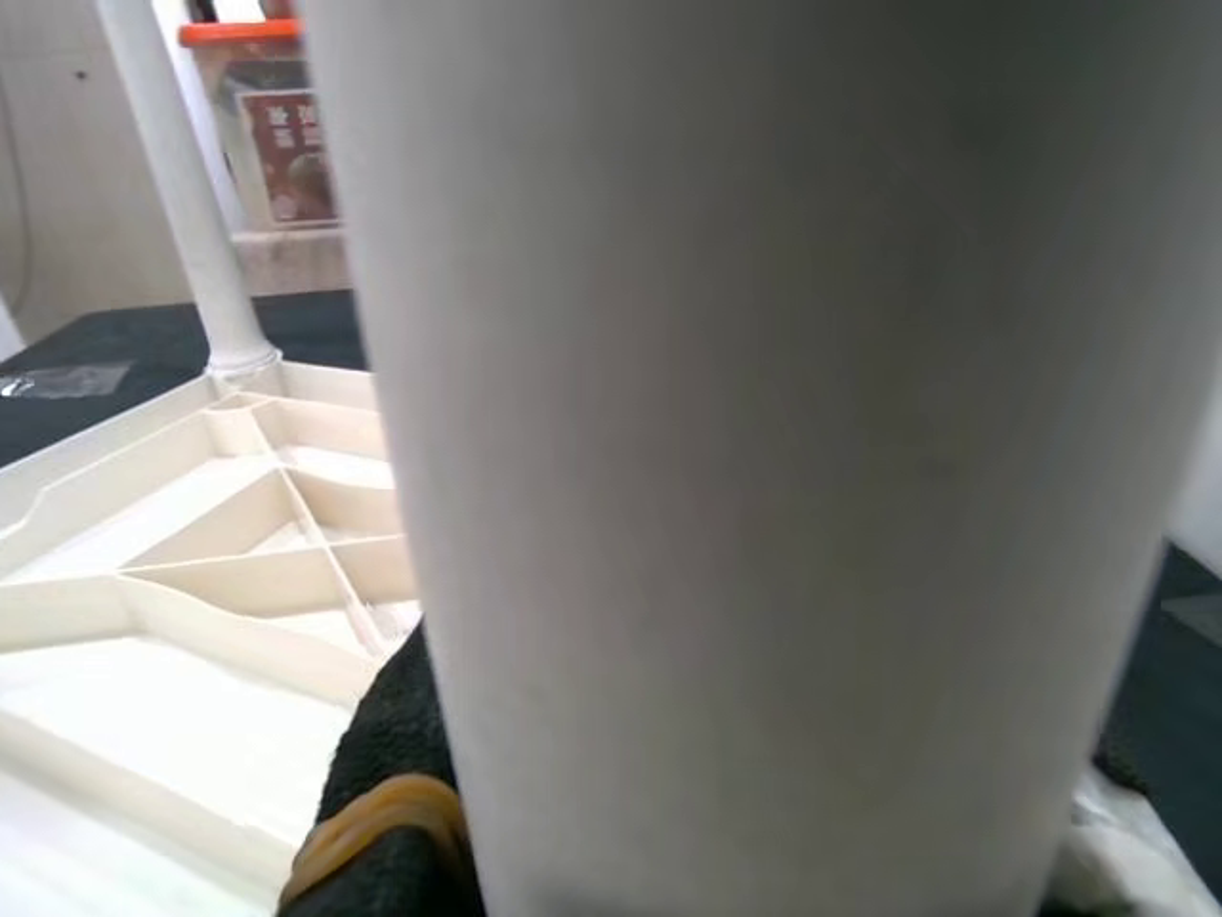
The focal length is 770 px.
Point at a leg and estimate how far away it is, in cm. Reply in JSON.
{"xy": [764, 421], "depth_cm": 4.7}
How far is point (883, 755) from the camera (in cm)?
5.6
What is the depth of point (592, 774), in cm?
6.1
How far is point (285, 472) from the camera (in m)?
0.313
